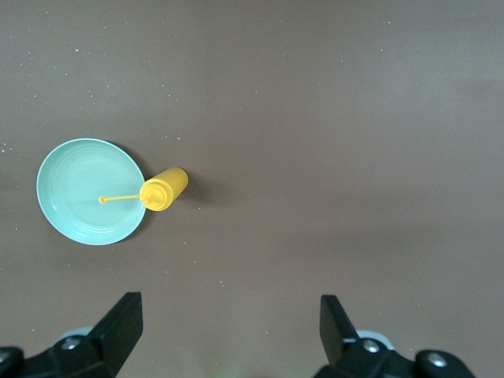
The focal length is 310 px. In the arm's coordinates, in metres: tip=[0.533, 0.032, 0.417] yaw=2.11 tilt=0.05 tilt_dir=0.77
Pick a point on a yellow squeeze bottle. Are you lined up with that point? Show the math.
Yellow squeeze bottle: at (160, 190)
Going straight down, the gripper lands at: (243, 185)
Offset right in the image ≈ -0.113 m
Offset up in the image ≈ 0.016 m
Image right, in the arm's axes = (cos(yaw), sin(yaw)) = (cos(2.11), sin(2.11)) = (-0.513, 0.858)
Image up, in the arm's axes = (-sin(yaw), cos(yaw)) = (-0.858, -0.513)
Move = offset right × image right + offset up × image up = -0.113 × (-0.513, 0.858) + 0.016 × (-0.858, -0.513) = (0.044, -0.105) m
Target = tip + move = (0.533, 0.032) + (0.044, -0.105) = (0.577, -0.073) m
Length of the move = √(0.044² + (-0.105)²) = 0.114 m
Lined up (within 0.02 m)? 0.114 ≥ 0.02, so no
